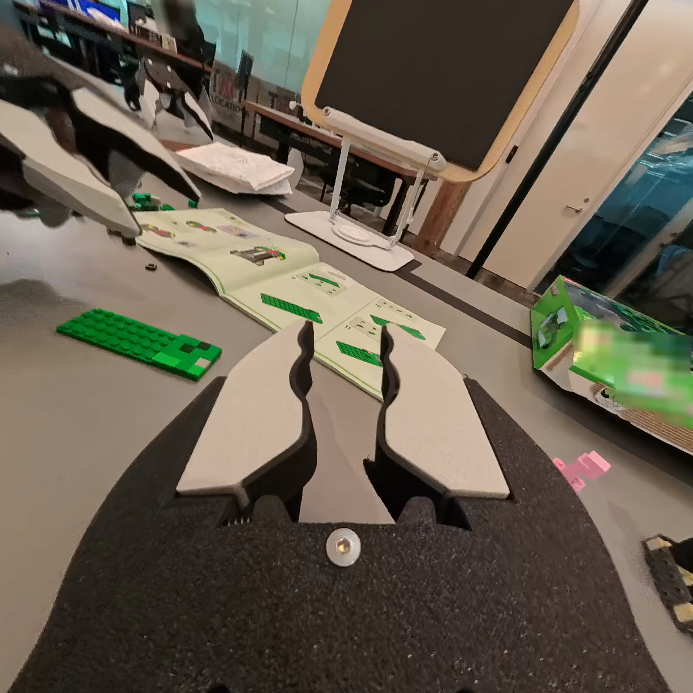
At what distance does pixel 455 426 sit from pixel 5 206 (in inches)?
11.91

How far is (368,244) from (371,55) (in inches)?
10.43

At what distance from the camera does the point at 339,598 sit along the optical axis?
43 millimetres

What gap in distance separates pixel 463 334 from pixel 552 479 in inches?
13.47

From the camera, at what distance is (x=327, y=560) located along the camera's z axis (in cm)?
4.8

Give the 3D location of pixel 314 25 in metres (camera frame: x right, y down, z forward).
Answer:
(-0.390, -3.883, 3.512)

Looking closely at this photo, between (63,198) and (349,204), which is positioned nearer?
(63,198)

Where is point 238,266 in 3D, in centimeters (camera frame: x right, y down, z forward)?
(-11.3, -8.3, 30.4)

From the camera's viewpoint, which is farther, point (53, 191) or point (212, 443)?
point (53, 191)

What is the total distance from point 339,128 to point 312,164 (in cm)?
368.1

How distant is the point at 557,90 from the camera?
2679mm

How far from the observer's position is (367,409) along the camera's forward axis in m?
0.227

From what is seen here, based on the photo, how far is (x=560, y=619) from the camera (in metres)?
0.042

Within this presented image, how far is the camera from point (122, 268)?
267 mm

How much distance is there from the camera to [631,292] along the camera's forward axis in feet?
9.576

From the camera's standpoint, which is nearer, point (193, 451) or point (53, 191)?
point (193, 451)

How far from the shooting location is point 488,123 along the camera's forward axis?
1.285 ft
